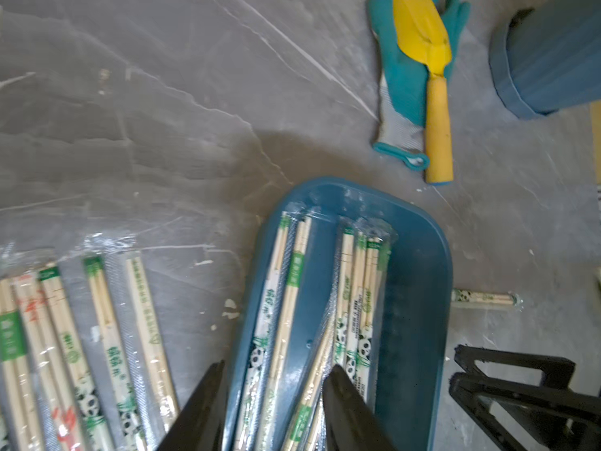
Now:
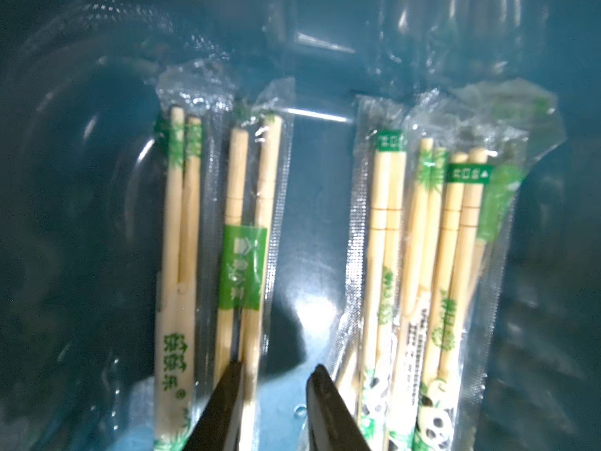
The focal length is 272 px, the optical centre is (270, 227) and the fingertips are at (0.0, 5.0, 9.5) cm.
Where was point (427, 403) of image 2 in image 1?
[361, 337]
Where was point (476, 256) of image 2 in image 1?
[377, 276]
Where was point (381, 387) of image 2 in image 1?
[344, 328]
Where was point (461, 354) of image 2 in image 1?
[373, 315]
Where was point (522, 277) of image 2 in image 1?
[397, 289]
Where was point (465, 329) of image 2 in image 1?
[375, 305]
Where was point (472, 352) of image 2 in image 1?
[377, 315]
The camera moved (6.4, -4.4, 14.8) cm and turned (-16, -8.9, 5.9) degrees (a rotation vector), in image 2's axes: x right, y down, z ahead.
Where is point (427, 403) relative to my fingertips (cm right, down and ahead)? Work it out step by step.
Same point in image 1: (361, 337)
Lens distortion: small
With the camera's turn undone = (361, 337) rotated by (16, 8.9, -5.9) degrees = (410, 248)
Disparity in y = 248 − 403 = -155 px
Pixels from centre = 248 − 227 = 21 px
Depth = (focal length × move down − pixels from centre × move ahead) / disparity = (272 × (-4.4) − 21 × 14.8) / (-155) = (-1196.8 − 310.8) / (-155) = -1507.6 / (-155) = 9.7 cm
Right of the camera ≈ 5.6 cm
Down from the camera ≈ 5.9 cm
Offset = (right, down, depth) − fingertips = (5.6, 5.9, 9.7) − (0.0, 5.0, 9.5) = (5.6, 0.9, 0.2) cm
Between the fingers? no
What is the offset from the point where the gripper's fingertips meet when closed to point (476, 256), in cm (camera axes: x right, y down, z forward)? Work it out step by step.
Same point in image 1: (377, 276)
Lens distortion: small, but non-square pixels can throw off triangulation
Depth ≈ 9.9 cm
Right of the camera = (x − centre x) × depth / focal length = (476 − 270) × 9.9 / 272 = 7.5 cm
Down from the camera = (y − centre y) × depth / focal length = (256 − 227) × 9.9 / 272 = 1.1 cm
Offset = (right, down, depth) − fingertips = (7.5, 1.1, 9.9) − (0.0, 5.0, 9.5) = (7.5, -3.9, 0.4) cm
Between the fingers? no
